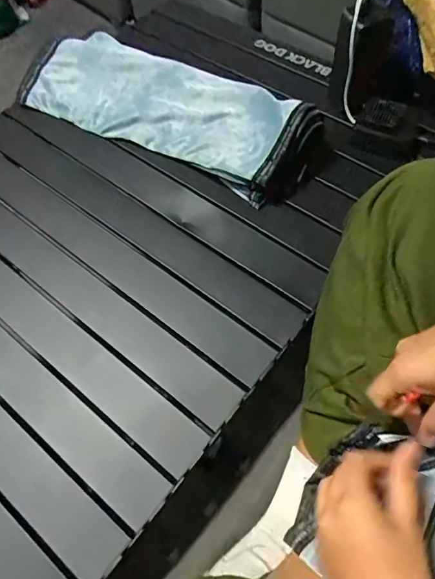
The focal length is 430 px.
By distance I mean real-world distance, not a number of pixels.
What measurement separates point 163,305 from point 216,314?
0.064m

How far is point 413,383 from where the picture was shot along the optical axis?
12.33 inches

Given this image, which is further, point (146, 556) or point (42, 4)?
point (42, 4)

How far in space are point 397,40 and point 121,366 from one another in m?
0.549

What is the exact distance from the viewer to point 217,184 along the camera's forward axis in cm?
59.0

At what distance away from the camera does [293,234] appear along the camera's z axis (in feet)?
1.786

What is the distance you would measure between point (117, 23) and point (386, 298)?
1.628 metres

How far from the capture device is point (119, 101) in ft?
2.205

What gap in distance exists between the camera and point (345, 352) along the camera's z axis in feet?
1.324

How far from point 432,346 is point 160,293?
31.1cm

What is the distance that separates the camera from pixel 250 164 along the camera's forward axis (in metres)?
0.557

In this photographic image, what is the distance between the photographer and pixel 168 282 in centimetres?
52.4

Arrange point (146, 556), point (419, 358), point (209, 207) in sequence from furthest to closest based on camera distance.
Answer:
point (209, 207) > point (146, 556) > point (419, 358)

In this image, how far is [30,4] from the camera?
158.3 centimetres

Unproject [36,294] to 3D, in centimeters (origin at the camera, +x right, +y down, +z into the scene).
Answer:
(-22.2, 0.6, 52.8)

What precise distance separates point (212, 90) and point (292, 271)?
303mm

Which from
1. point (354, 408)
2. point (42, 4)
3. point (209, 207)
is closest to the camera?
point (354, 408)

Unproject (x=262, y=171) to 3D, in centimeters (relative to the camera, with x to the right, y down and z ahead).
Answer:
(5.7, -14.9, 54.4)

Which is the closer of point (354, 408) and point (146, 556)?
point (354, 408)

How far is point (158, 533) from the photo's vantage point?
46.5 cm

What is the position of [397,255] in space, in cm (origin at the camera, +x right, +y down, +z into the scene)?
(15.8, -3.0, 37.5)

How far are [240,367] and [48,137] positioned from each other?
0.465 m

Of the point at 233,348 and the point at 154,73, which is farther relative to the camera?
the point at 154,73
